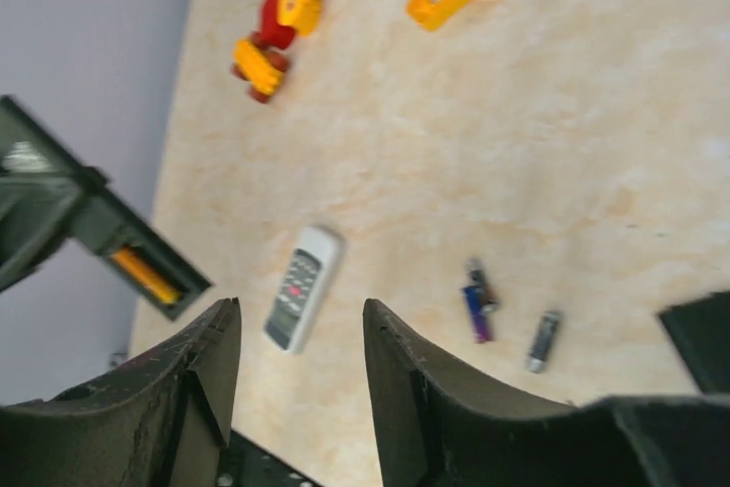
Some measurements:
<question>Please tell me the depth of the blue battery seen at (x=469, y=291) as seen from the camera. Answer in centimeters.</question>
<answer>Depth: 33.6cm.</answer>
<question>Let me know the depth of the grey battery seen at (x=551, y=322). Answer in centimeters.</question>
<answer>That's 29.3cm.</answer>
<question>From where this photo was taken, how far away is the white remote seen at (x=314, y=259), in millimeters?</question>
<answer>Depth: 445mm.</answer>
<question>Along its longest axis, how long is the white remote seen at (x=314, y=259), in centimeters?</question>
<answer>It comes to about 13.2cm.</answer>
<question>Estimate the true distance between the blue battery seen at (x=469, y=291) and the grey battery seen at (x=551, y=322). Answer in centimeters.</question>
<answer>The distance is about 6.1cm.</answer>
